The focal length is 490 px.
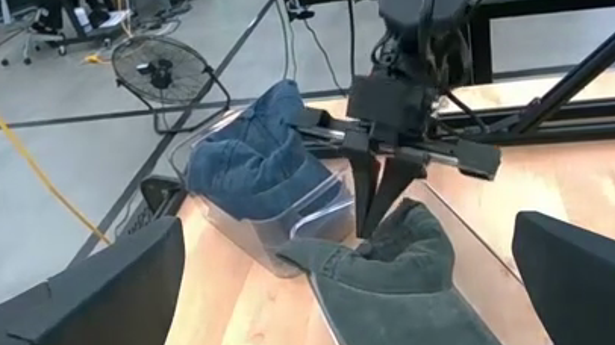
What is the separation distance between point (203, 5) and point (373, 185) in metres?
4.79

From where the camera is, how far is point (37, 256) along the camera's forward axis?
2222mm

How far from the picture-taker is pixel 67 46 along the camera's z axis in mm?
4633

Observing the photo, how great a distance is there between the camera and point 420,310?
38.8 centimetres

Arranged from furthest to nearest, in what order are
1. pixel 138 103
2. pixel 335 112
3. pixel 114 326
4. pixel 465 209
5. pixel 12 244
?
pixel 138 103 → pixel 12 244 → pixel 335 112 → pixel 465 209 → pixel 114 326

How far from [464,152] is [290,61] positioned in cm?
297.4

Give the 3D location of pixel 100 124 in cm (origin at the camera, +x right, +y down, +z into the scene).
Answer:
(-136.6, -31.6, 318.8)

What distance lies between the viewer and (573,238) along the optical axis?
9.0 cm

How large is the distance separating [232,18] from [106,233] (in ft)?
8.46

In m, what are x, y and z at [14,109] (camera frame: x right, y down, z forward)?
(-2.284, -0.490, 3.725)

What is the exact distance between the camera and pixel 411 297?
0.39m

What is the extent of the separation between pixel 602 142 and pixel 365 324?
1.598 feet

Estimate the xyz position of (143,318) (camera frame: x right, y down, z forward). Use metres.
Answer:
(-0.029, 0.025, 0.086)

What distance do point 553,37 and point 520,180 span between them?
95.32 inches

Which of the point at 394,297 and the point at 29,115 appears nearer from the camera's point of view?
the point at 394,297

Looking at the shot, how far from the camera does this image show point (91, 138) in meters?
3.05

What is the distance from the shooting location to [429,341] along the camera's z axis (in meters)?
0.38

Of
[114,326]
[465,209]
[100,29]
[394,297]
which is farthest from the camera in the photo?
[100,29]

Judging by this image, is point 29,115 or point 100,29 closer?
point 29,115

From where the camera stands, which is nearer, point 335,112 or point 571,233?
point 571,233

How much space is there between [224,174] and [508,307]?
325 millimetres

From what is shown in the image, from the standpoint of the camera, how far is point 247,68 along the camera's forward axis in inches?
131.10

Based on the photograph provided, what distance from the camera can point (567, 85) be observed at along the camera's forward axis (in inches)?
26.58
